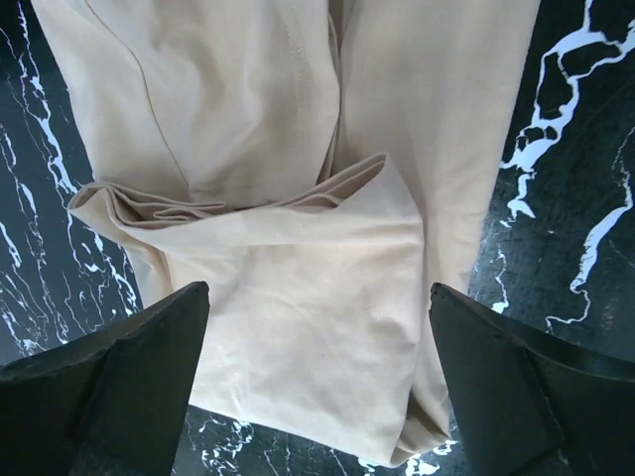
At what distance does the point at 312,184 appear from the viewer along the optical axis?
212 millimetres

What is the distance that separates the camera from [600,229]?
178 mm

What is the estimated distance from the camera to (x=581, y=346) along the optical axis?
0.681 feet

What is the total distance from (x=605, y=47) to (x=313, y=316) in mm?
188

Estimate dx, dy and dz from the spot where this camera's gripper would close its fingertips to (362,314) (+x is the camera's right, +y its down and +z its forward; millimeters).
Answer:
(25, 21, 69)

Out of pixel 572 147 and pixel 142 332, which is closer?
pixel 142 332

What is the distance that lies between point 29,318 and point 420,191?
463 millimetres

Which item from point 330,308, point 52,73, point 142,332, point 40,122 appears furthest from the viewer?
point 40,122

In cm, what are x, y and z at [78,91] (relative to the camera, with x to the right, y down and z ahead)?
(-14.4, -8.9, 22.7)

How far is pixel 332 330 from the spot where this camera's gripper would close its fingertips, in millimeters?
87

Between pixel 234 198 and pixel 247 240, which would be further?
pixel 234 198

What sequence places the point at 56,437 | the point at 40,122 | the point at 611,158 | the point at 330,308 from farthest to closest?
the point at 40,122, the point at 330,308, the point at 611,158, the point at 56,437

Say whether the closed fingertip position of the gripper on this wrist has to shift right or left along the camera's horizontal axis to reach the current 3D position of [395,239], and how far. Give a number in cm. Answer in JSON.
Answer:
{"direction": "right", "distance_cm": 3.8}

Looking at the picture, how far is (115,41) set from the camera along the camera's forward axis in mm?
207

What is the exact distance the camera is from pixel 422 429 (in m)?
0.245

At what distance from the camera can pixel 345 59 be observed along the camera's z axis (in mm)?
184

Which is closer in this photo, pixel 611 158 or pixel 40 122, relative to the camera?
pixel 611 158

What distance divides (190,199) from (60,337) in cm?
31.5

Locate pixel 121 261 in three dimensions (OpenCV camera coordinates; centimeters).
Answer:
(-16.7, 1.6, 32.2)

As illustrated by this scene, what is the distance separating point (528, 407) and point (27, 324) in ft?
1.746

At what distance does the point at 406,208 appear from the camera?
0.178 m

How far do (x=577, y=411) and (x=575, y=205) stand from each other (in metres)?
0.144

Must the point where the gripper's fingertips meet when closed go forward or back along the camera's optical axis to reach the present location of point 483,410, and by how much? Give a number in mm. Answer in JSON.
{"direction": "back", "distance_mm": 49}

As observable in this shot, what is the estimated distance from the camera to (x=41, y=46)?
0.248m

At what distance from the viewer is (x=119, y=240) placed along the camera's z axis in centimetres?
25.0

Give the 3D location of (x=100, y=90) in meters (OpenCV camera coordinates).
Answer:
(-0.128, -0.088, 0.224)

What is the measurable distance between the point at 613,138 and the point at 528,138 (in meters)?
0.032
